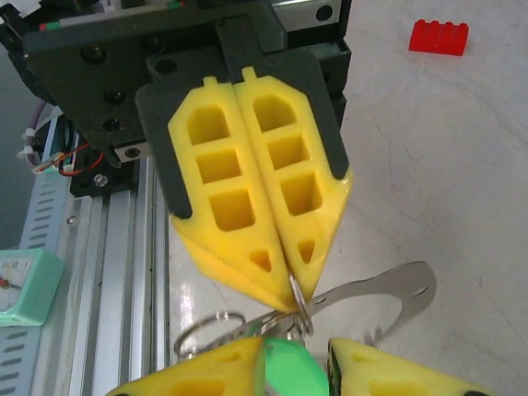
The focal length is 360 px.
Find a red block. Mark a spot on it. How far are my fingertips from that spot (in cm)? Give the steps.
Where the fingertips would meet: at (296, 356), depth ≈ 9.3 cm
Red block: at (433, 37), depth ≈ 42.9 cm
Forward = object depth - fingertip depth = 42.9 - 9.3 = 33.6 cm
Right of the fingertips ≈ 16.9 cm
Down from the fingertips ≈ -25.4 cm
Distance = √(forward² + right² + down²) = √(33.6² + 16.9² + (-25.4)²) = 45.4 cm
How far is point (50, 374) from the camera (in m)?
0.287
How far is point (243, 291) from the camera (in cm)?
10.2
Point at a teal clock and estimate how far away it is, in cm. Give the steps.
Location: (29, 272)
Opposite edges: (31, 249), (31, 325)
Size in pixels = 325 - 249 = 76 px
Actual size ≈ 6.4 cm
Depth = focal length · actual size / size in pixels = 360 · 6.4 / 76 = 30.3 cm
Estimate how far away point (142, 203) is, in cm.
36.7
